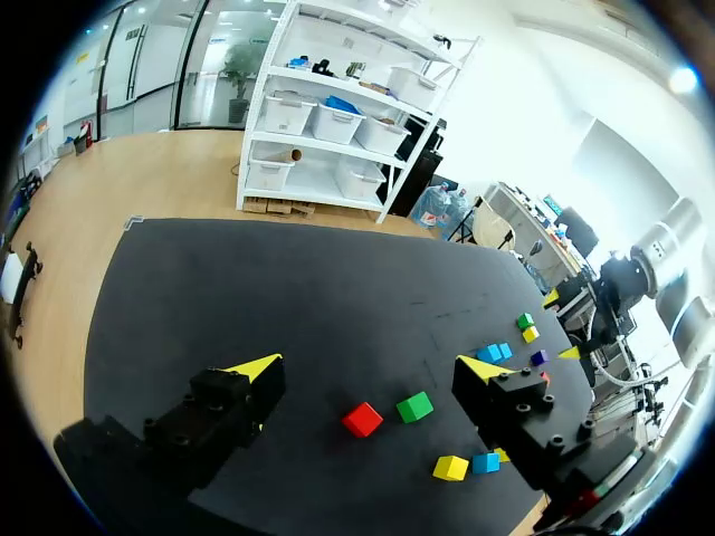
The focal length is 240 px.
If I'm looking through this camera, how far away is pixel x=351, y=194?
It's about 163.9 centimetres away.
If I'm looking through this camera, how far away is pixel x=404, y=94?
It's about 110.7 centimetres away.
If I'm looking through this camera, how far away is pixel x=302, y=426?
It's about 21.1 centimetres away.
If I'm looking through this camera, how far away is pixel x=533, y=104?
It's about 183.9 centimetres away.
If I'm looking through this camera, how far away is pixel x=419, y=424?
It's about 25.9 centimetres away.
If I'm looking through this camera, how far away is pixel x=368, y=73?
It's about 126.3 centimetres away.
